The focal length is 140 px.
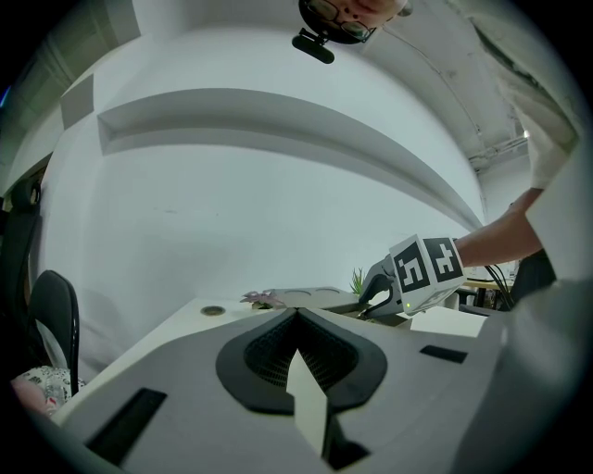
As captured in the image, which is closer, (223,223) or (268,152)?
(223,223)

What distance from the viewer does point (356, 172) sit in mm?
632

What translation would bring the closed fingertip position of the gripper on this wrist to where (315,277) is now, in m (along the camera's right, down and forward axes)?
(0.067, 0.103, 0.415)

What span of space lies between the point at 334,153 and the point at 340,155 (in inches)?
1.26

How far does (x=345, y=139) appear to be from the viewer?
0.598 m

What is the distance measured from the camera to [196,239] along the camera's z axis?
1.380 ft

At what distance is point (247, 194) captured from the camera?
482 millimetres

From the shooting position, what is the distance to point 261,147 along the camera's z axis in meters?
0.511

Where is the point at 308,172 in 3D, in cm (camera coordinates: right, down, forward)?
(5.0, -27.2, 55.7)

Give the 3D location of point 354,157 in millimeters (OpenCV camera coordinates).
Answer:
(303, -414, 641)

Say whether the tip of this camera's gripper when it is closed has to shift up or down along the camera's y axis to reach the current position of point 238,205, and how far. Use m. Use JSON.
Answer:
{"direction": "up", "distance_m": 0.164}

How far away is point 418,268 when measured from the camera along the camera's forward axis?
0.423 ft

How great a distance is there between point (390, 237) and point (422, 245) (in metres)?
0.644

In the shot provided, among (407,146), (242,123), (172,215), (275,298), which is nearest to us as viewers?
(275,298)

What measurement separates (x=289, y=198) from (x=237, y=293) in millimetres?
393

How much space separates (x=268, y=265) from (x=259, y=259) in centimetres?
3.5

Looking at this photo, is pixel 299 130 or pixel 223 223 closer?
pixel 223 223

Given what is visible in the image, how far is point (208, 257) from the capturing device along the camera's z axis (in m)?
0.427

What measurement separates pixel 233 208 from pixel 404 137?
0.949 m

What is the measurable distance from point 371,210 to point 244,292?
663 millimetres

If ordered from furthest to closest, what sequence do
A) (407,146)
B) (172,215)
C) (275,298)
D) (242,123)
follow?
(407,146)
(242,123)
(172,215)
(275,298)

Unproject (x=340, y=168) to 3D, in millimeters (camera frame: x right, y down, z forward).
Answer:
(210, -328, 607)

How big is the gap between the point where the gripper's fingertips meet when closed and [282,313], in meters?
0.024

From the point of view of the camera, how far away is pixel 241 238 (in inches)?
18.26

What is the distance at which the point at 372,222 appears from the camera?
631 millimetres

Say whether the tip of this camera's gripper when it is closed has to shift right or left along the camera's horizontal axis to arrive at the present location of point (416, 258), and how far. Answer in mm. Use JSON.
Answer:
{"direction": "right", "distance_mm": 132}

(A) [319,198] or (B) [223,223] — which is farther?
(A) [319,198]
